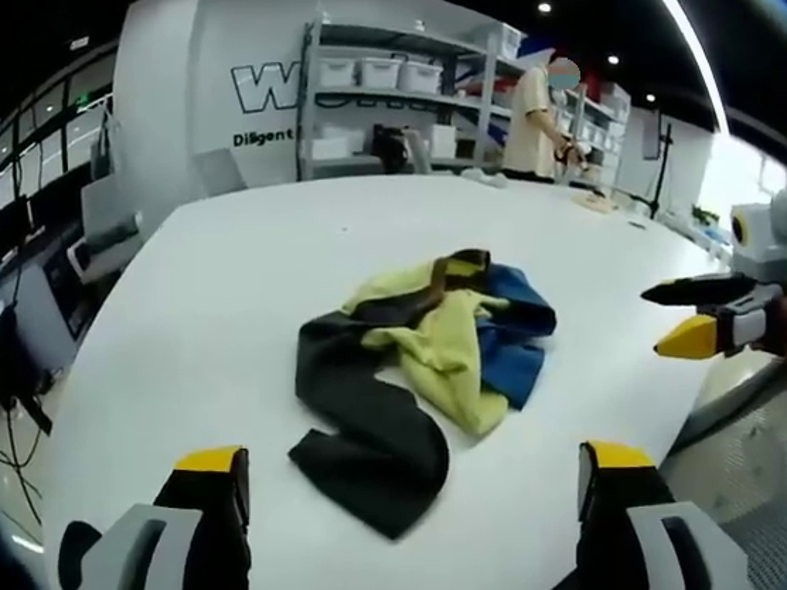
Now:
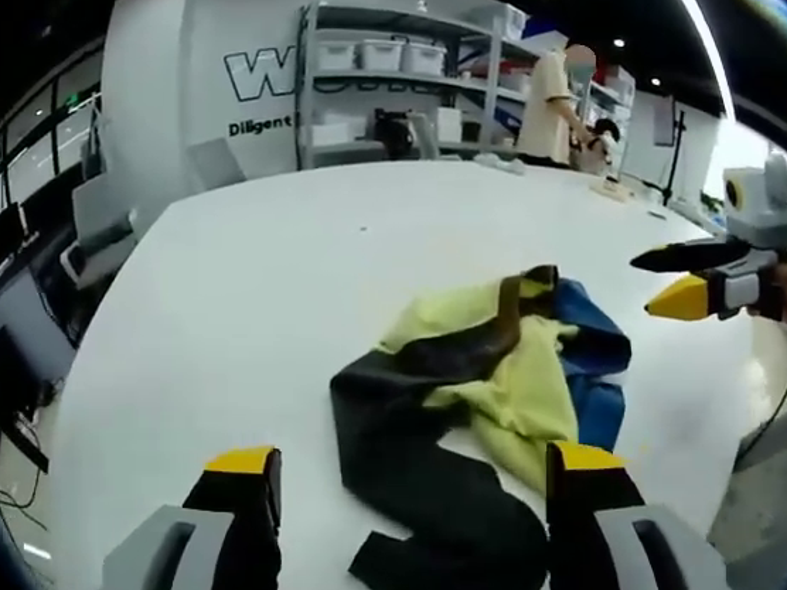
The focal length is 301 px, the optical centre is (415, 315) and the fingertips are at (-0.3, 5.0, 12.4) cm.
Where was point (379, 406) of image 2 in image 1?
[328, 339]
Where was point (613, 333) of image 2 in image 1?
[539, 305]
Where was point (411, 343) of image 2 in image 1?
[362, 303]
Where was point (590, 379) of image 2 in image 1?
[511, 338]
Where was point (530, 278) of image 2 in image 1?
[460, 258]
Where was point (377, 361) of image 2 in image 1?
[335, 315]
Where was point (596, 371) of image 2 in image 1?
[516, 331]
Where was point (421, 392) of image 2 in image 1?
[360, 332]
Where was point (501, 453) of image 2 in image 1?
[420, 383]
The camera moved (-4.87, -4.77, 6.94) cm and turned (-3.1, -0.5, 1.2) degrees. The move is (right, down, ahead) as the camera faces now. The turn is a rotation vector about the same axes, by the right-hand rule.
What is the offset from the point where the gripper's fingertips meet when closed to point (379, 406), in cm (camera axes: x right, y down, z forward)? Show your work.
In image 1: (328, 339)
Lens distortion: small
Corrected for the turn = (328, 339) rotated by (3.1, 0.5, -1.2) degrees = (331, 324)
Parallax in y = 324 − 406 = -82 px
Pixels from centre = 324 − 315 = 9 px
Depth = (focal length × move down − pixels from centre × move ahead) ÷ parallax = (301 × (-4.77) − 9 × 6.94) ÷ (-82) = (-1435.77 − 62.46) ÷ (-82) = -1498.23 ÷ (-82) = 18.3 cm
Right of the camera ≈ -2.3 cm
Down from the camera ≈ 5.7 cm
From the fingertips = (right, down, depth) − fingertips = (-2.3, 5.7, 18.3) − (-0.3, 5.0, 12.4) = (-2.0, 0.7, 5.9) cm
Would closing now pinch that exact spot? no
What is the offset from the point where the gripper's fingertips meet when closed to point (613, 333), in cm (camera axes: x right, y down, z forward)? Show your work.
In image 1: (539, 305)
Lens distortion: too large to triangulate
Depth by eye ≈ 24.0 cm
Right of the camera ≈ 18.7 cm
Down from the camera ≈ 1.7 cm
From the fingertips = (right, down, depth) − fingertips = (18.7, 1.7, 24.0) − (-0.3, 5.0, 12.4) = (19.0, -3.3, 11.6) cm
Would closing now pinch that exact spot? no
